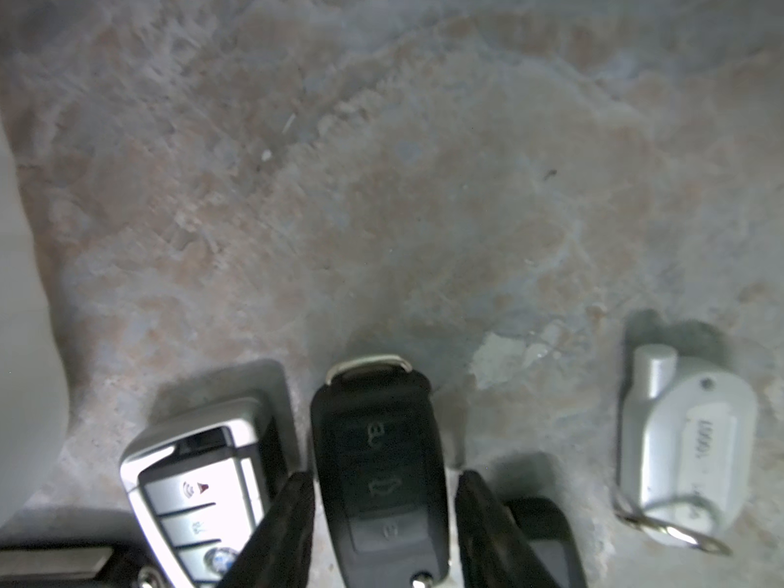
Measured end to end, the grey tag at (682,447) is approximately 5.2 centimetres.
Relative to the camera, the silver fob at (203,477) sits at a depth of 8.7 centimetres.
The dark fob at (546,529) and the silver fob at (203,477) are 9.6 centimetres apart.
